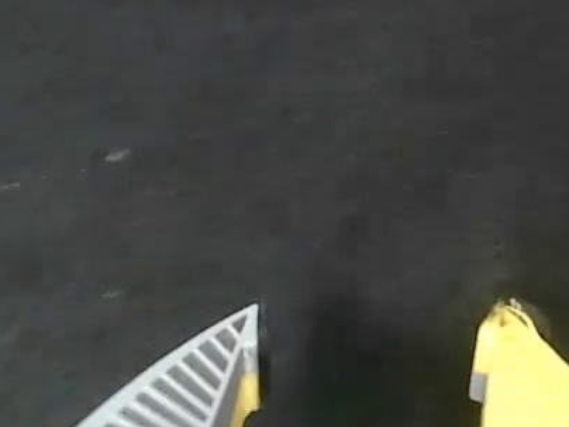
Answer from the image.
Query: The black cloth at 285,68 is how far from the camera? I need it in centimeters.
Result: approximately 13.9 cm
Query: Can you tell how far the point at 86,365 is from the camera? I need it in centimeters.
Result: approximately 14.1 cm
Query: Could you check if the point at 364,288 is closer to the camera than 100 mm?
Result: no
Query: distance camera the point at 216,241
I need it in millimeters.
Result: approximately 140 mm
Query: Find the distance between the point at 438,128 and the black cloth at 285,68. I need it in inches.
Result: approximately 1.4 in
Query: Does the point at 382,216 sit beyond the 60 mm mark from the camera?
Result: yes
